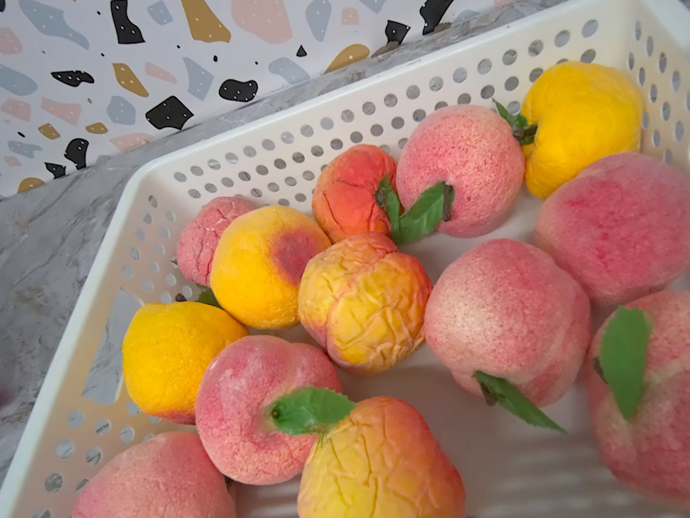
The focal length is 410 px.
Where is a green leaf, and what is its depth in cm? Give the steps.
Location: (625, 344)
Edges: (599, 360), (645, 366)
Apparent span = sqrt((645 - 599)**2 + (366 - 360)**2) = 46 px
Real span ~ 1.5 cm
Depth = focal length * real span / apparent span = 410 * 1.5 / 46 = 13.4 cm
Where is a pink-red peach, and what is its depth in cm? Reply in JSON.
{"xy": [264, 368], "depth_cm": 18.6}
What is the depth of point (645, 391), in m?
0.141
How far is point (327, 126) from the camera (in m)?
0.270
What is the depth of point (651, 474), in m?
0.140
